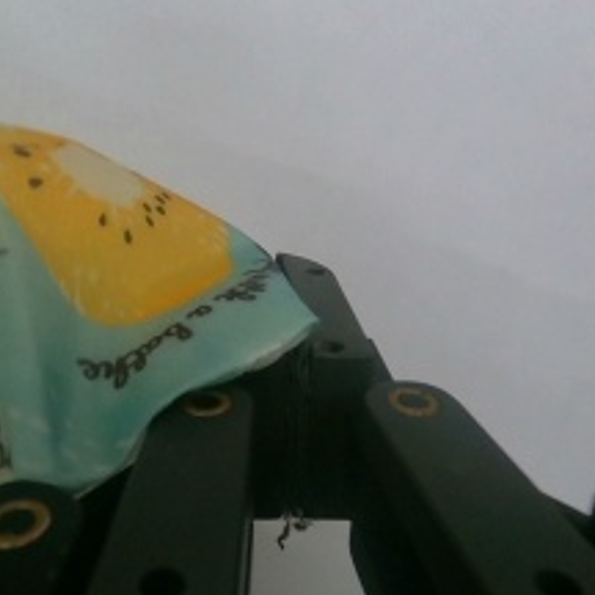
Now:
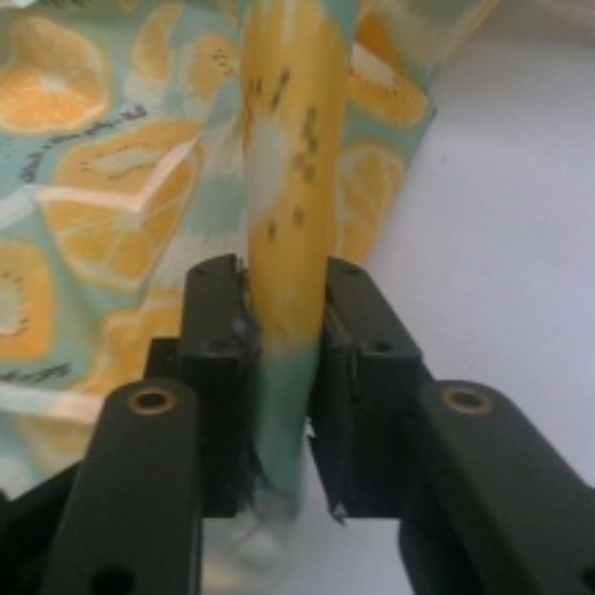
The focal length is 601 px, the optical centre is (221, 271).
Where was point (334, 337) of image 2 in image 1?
on the gripper
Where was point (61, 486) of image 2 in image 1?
on the gripper
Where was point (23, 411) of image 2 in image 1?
out of view
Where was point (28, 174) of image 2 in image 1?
out of view
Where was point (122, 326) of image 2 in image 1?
out of view
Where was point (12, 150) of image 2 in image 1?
out of view
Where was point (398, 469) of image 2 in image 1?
on the gripper
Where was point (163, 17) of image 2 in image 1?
out of view
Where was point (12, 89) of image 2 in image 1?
out of view
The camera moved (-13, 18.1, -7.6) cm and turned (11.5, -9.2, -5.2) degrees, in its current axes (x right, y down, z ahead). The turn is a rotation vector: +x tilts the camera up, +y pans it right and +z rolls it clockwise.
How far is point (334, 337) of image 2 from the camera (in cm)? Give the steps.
In image 1: it moves with the camera, so can't triangulate
Estimated depth ≈ 7.8 cm
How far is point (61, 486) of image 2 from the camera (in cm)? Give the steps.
In image 1: it moves with the camera, so can't triangulate
Estimated depth ≈ 6.4 cm
